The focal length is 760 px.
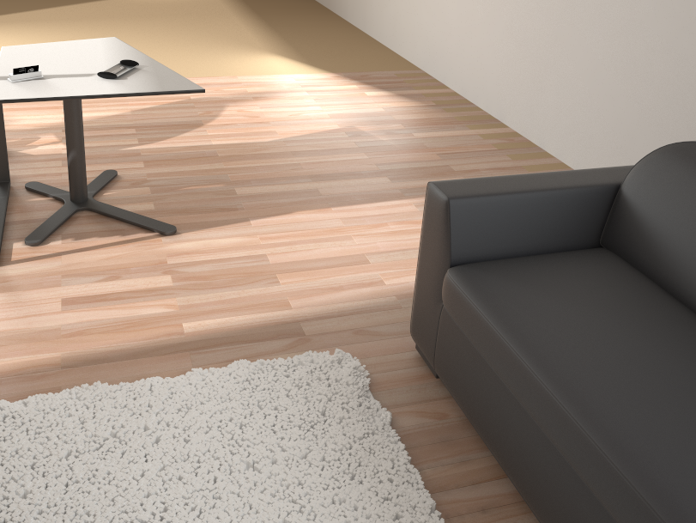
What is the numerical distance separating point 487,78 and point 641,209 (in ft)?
9.51

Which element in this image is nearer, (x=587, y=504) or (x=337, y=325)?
(x=587, y=504)

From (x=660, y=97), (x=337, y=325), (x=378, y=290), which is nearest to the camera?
(x=337, y=325)

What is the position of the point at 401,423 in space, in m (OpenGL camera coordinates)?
(0.16, -0.49, -2.41)

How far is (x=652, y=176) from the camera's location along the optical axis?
7.87 feet

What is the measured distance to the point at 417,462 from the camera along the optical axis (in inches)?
89.7

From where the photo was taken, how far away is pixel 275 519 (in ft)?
6.63

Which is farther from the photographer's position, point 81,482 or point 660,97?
point 660,97

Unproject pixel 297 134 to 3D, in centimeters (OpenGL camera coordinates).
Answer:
(-31, 77, -452)

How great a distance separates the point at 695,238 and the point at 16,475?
6.48 feet

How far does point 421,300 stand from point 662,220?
78 centimetres

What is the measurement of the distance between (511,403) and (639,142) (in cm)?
222

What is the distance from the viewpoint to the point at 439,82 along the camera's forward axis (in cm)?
573

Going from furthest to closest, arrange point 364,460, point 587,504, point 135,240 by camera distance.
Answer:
point 135,240
point 364,460
point 587,504

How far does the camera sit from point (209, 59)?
5.86 m

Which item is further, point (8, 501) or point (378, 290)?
point (378, 290)

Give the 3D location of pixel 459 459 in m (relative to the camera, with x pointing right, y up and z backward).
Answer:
(0.32, -0.56, -2.30)

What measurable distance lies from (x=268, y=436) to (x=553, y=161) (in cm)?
282

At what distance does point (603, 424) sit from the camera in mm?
1759

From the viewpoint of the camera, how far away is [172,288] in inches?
116

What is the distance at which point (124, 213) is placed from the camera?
3.42 m

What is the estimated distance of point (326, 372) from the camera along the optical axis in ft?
8.36

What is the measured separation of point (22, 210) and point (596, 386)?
2642 millimetres
